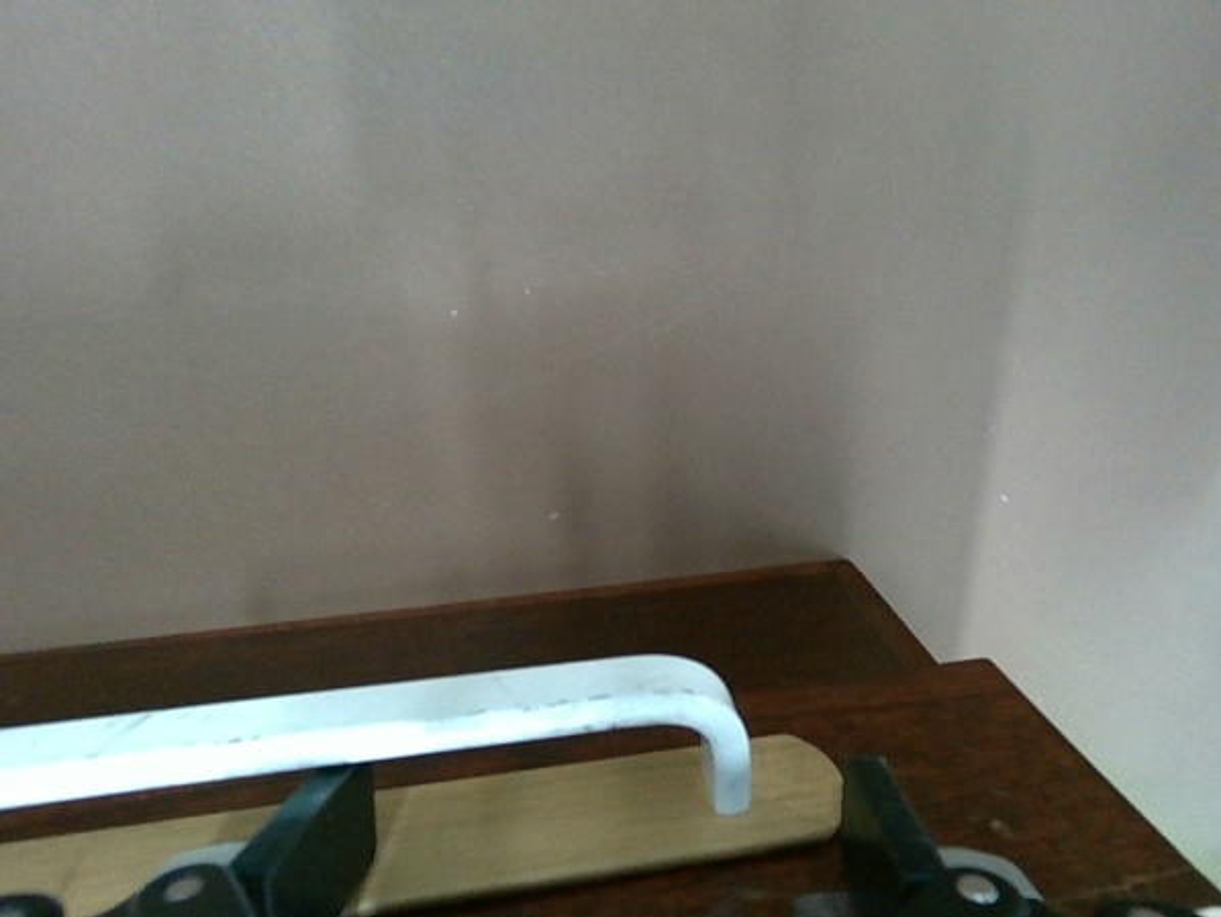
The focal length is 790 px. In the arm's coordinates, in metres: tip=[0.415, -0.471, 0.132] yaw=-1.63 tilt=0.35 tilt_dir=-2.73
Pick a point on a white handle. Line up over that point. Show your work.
White handle: pixel (174, 746)
Where the gripper would land: (610, 798)
Error right in the image ≈ -0.069 m
Error up in the image ≈ 0.039 m
Image right, in the arm's axes = (cos(yaw), sin(yaw)) = (cos(-1.63), sin(-1.63)) = (-0.059, -0.998)
Image up, in the arm's axes = (-sin(yaw), cos(yaw)) = (0.998, -0.059)
Move = error right × image right + error up × image up = -0.069 × (-0.059, -0.998) + 0.039 × (0.998, -0.059) = (0.043, 0.067) m
Target = tip + move = (0.415, -0.471) + (0.043, 0.067) = (0.458, -0.404) m
Distance to move = √(0.043² + 0.067²) = 0.080 m
Lined up before moving (within 0.02 m)? 0.080 ≥ 0.02, so no
